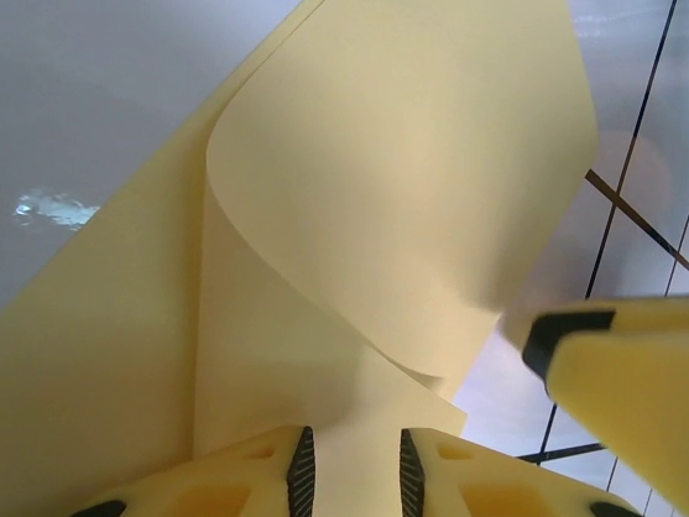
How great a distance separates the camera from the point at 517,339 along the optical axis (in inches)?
5.84

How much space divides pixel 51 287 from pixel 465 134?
0.09 meters

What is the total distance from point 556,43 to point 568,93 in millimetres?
16

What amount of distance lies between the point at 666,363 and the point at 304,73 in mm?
84

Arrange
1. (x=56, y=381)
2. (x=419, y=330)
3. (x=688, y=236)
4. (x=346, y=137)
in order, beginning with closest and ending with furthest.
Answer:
(x=56, y=381) → (x=346, y=137) → (x=419, y=330) → (x=688, y=236)

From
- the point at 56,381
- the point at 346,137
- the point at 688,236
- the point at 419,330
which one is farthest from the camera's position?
the point at 688,236

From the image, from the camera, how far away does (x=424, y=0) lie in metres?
0.10

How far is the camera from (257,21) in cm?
7.5

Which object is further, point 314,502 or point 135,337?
point 314,502

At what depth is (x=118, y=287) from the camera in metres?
0.07

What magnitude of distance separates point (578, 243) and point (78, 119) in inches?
6.01

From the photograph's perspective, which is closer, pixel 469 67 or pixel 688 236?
pixel 469 67

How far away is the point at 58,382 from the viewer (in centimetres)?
6.5

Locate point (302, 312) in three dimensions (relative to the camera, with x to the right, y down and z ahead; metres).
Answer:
(-0.008, 0.010, 0.091)

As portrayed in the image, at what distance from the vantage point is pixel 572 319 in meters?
0.13

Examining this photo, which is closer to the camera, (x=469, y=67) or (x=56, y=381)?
(x=56, y=381)

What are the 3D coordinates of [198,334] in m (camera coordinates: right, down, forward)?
(-0.023, 0.012, 0.078)

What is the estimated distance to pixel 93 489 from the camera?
0.233ft

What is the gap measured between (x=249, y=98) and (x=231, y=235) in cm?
2.1

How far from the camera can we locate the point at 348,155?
3.58 inches

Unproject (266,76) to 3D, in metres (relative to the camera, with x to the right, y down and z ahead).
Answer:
(-0.012, -0.028, 0.077)

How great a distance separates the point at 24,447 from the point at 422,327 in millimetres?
80

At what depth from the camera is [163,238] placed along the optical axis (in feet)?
0.23
